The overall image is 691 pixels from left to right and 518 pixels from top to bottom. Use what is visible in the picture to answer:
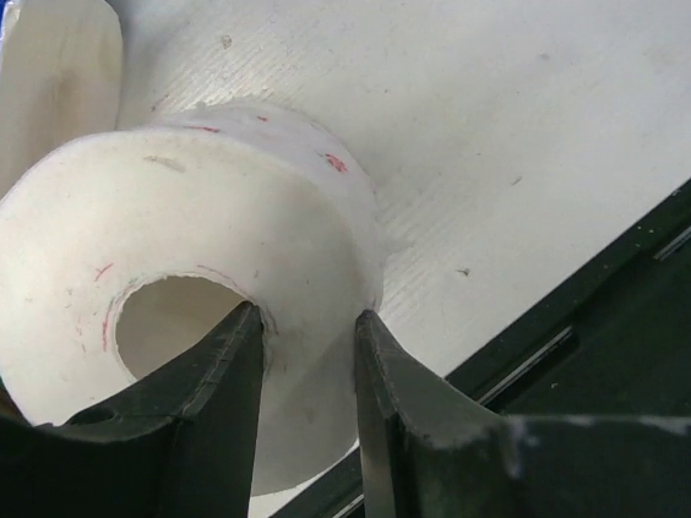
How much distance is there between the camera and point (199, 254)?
13.0 centimetres

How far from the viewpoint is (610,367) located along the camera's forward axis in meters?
0.284

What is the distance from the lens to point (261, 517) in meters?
0.289

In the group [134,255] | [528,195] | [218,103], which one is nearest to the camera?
[134,255]

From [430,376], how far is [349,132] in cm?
17.2

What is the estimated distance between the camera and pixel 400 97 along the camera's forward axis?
245 millimetres

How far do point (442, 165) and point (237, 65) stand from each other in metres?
0.106

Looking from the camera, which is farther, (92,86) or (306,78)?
(306,78)

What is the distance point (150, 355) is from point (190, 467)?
0.274 ft

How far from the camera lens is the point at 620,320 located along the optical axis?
280 millimetres

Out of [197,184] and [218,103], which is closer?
[197,184]

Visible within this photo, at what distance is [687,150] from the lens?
26.2 centimetres

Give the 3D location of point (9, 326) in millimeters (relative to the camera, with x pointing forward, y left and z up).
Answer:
(138, 90, -18)

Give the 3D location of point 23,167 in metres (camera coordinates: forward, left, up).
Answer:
(0.161, 0.100, 0.029)

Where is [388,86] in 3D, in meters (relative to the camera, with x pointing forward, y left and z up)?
(0.244, -0.020, 0.079)

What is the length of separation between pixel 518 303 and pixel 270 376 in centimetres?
17.2

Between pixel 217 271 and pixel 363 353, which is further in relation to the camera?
pixel 217 271

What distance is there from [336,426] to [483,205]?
15.2 centimetres

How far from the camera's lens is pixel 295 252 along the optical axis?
0.433 feet

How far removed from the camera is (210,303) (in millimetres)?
146

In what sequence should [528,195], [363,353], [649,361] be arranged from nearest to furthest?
[363,353] → [528,195] → [649,361]

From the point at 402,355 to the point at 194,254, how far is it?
0.058 meters

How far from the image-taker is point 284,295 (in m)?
0.134
